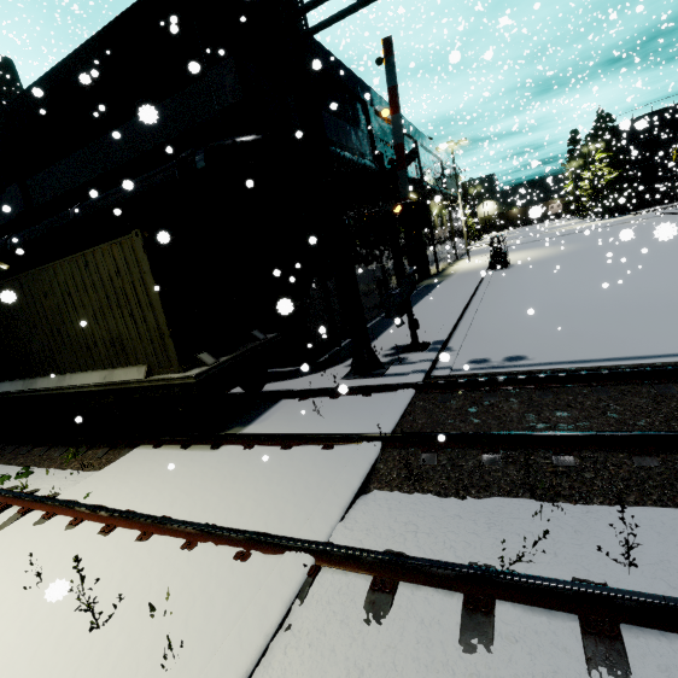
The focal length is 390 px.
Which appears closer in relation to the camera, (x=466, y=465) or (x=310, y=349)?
(x=466, y=465)

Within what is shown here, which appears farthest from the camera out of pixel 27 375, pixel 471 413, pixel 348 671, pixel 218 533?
pixel 27 375

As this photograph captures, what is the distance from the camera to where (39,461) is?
8.85 m

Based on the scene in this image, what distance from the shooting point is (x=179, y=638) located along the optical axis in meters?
3.37

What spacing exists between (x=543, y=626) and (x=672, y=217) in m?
44.8

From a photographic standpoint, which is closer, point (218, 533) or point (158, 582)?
point (158, 582)

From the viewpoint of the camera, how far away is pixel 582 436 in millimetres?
4885

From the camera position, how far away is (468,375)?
8.34 m

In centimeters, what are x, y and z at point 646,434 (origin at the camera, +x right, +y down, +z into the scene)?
(358, 112, 463)

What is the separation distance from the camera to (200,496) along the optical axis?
18.3ft

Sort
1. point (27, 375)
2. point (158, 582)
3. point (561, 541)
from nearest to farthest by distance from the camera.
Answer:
1. point (561, 541)
2. point (158, 582)
3. point (27, 375)

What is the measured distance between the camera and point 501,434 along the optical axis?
5.25m

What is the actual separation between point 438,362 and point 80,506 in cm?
777

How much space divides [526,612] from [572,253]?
2773 centimetres

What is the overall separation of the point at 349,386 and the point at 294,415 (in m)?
1.32

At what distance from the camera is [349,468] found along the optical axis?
5.38 metres

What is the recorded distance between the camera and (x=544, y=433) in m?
5.05

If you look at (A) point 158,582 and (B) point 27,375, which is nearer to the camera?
(A) point 158,582

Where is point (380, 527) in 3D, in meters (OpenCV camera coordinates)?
(0.45, 2.06, 4.25)

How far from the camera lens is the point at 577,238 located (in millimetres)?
36356

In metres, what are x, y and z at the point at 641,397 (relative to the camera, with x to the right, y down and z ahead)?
(4.52, 0.88, 5.92)

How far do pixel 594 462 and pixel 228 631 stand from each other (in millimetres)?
4300

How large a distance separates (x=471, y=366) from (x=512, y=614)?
21.7 feet
